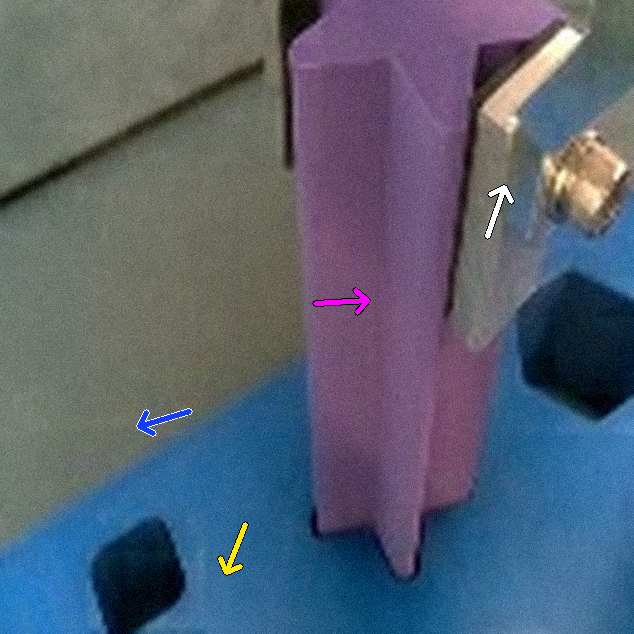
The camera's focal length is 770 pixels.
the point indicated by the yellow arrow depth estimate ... 0.21 meters
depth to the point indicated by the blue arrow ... 0.29 meters
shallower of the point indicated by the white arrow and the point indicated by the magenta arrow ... the point indicated by the white arrow
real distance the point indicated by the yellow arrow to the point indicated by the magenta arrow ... 0.09 meters
